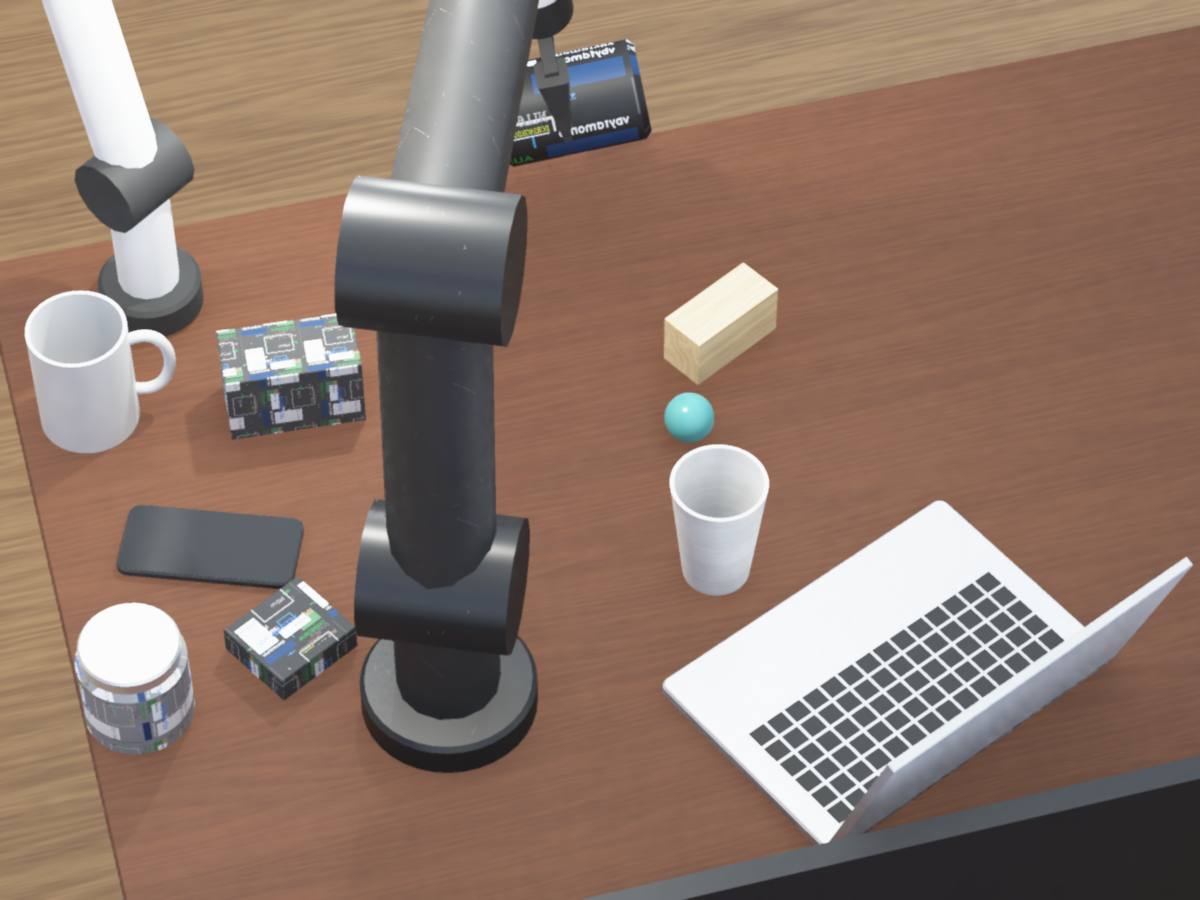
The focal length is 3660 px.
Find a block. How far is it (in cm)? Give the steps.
Location: (720, 323)
Endpoints: (668, 361), (772, 285)
Span in the image = sqrt((772 - 668)^2 + (361 - 285)^2) = 129 px
Real span: about 11.3 cm
Depth = focal length * real span / span in the image = 3660 * 11.3 / 129 = 320.6 cm
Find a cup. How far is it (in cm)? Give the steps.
Location: (717, 515)
Endpoints: (713, 445), (734, 590)
Span in the image = sqrt((734 - 713)^2 + (590 - 445)^2) = 147 px
Real span: about 12.7 cm
Depth = focal length * real span / span in the image = 3660 * 12.7 / 147 = 316.2 cm
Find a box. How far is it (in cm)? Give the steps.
Location: (290, 376)
Endpoints: (223, 385), (361, 365)
Span in the image = sqrt((361 - 223)^2 + (385 - 365)^2) = 139 px
Real span: about 11.8 cm
Depth = focal length * real span / span in the image = 3660 * 11.8 / 139 = 310.7 cm
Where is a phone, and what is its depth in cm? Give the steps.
Location: (210, 546)
Endpoints: (122, 538), (298, 554)
Span in the image = sqrt((298 - 122)^2 + (554 - 538)^2) = 177 px
Real span: about 15.0 cm
Depth = focal length * real span / span in the image = 3660 * 15.0 / 177 = 310.2 cm
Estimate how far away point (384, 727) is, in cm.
292.6
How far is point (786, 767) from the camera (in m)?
2.93
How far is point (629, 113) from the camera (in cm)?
317.4
